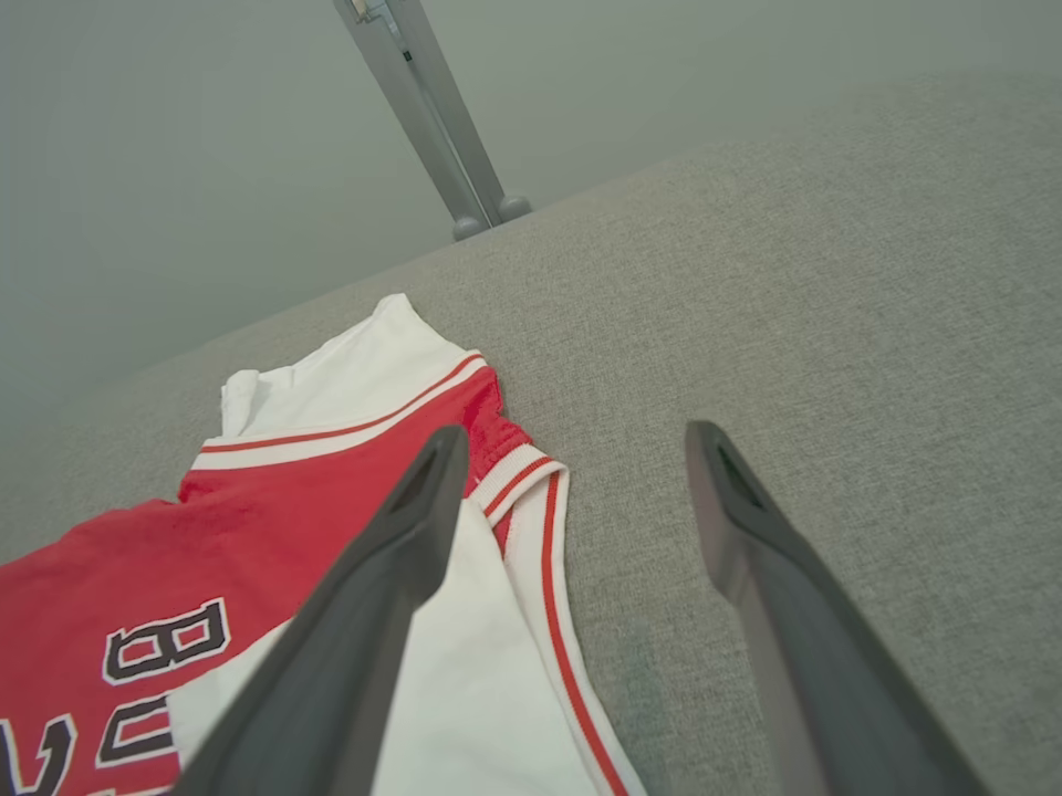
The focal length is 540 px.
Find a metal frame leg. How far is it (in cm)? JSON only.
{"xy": [423, 110], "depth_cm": 60.0}
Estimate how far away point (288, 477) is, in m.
0.249
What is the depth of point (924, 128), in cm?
30.0
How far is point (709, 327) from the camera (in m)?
0.241
